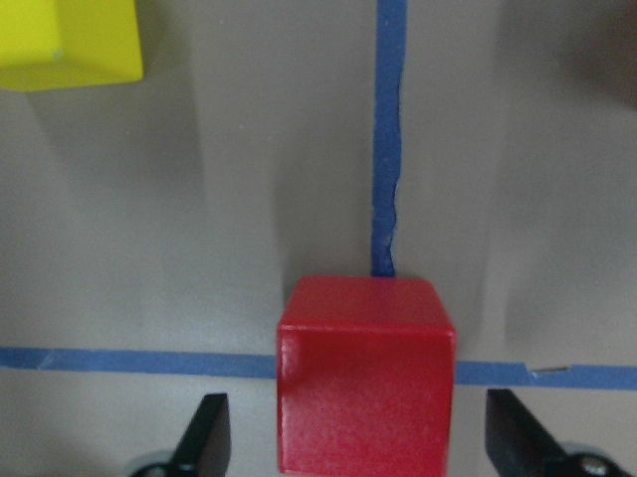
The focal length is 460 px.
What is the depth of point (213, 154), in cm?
16.8
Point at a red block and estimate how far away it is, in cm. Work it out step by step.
Location: (368, 343)
Opposite edges: (278, 376), (452, 376)
Size in pixels = 452 - 278 = 174 px
Physical size ≈ 4.8 cm
Depth = focal length · physical size / size in pixels = 460 · 4.8 / 174 = 12.7 cm
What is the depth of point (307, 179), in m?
0.17
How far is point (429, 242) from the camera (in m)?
0.17
